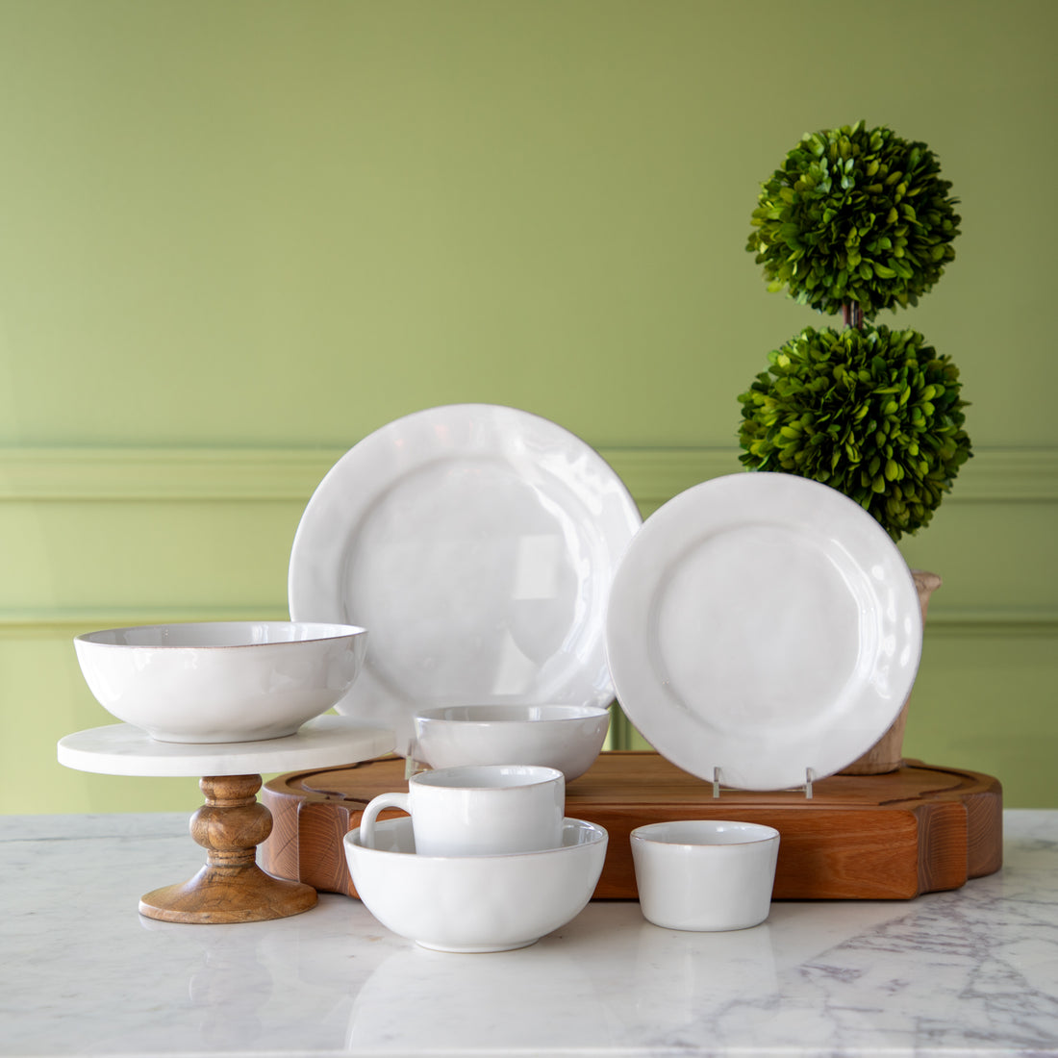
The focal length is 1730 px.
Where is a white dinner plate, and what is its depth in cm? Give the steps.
Pixel: (466, 563)
Endpoints: (289, 594), (638, 525)
Apparent size = √((638 - 289)² + (594 - 525)²) = 356 px
Physical size ≈ 30.4 cm
Distance from the camera = focal length · physical size / apparent size = 1730 · 30.4 / 356 = 147.7 cm
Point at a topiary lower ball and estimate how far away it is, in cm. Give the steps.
Pixel: (861, 419)
Endpoints: (753, 381), (969, 457)
Apparent size = √((969 - 753)² + (457 - 381)²) = 229 px
Physical size ≈ 18.8 cm
Distance from the camera = focal length · physical size / apparent size = 1730 · 18.8 / 229 = 142.0 cm
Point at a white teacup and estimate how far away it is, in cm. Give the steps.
Pixel: (478, 811)
Endpoints: (362, 817), (565, 804)
Apparent size = √((565 - 362)² + (817 - 804)²) = 203 px
Physical size ≈ 13.4 cm
Distance from the camera = focal length · physical size / apparent size = 1730 · 13.4 / 203 = 114.2 cm
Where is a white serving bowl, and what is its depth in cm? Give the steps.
Pixel: (220, 676)
Endpoints: (85, 678), (358, 672)
Apparent size = √((358 - 85)² + (678 - 672)²) = 273 px
Physical size ≈ 18.9 cm
Distance from the camera = focal length · physical size / apparent size = 1730 · 18.9 / 273 = 119.8 cm
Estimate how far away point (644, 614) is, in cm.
135.8
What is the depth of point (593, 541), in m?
1.469
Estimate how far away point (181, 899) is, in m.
1.256
